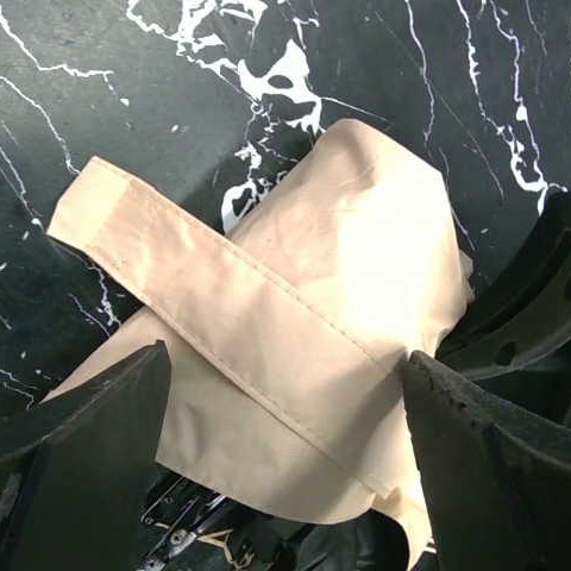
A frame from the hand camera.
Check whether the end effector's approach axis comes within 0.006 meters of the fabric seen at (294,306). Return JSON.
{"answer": false}
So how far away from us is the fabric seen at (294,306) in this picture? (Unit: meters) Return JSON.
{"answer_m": 0.140}
